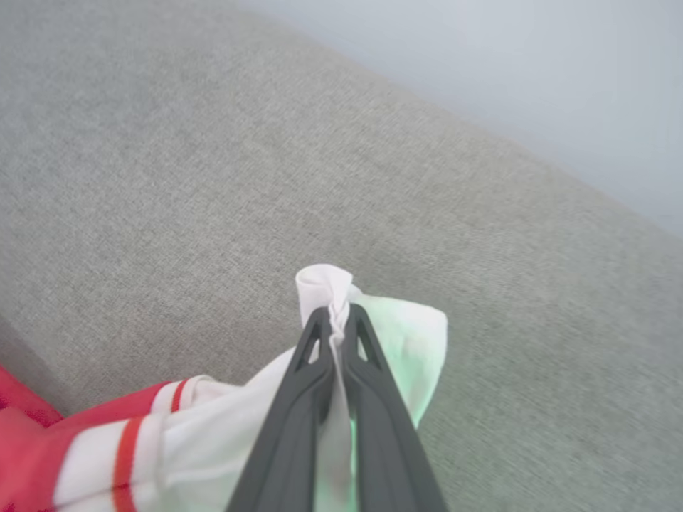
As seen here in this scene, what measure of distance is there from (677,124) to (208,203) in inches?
14.05

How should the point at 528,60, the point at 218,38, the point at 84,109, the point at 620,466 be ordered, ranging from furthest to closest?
the point at 528,60 > the point at 218,38 > the point at 84,109 > the point at 620,466

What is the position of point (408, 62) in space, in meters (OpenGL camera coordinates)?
(0.065, 0.189, -0.358)

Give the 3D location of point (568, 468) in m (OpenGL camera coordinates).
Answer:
(0.098, -0.092, -0.144)

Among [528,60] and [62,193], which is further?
[528,60]

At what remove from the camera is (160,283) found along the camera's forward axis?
0.560 feet

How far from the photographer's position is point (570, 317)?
0.173 m

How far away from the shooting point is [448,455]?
0.144 m

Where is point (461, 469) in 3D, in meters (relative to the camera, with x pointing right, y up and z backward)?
(0.051, -0.091, -0.142)

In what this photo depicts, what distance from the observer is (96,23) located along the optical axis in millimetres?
252

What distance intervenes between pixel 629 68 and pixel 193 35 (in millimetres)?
320

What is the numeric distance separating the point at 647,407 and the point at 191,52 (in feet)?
1.083

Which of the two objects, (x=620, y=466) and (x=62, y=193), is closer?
(x=620, y=466)

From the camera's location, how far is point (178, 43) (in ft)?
0.800

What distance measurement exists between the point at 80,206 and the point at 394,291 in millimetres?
175

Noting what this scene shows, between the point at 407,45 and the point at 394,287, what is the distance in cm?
28.0

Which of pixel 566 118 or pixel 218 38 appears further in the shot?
pixel 566 118

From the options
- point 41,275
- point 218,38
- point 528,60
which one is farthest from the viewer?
point 528,60

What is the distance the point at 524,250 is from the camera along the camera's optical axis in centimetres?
18.8

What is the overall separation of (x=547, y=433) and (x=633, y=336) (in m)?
0.070

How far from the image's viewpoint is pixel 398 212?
0.634 feet

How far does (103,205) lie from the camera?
0.614ft

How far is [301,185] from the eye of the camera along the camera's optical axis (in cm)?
19.7
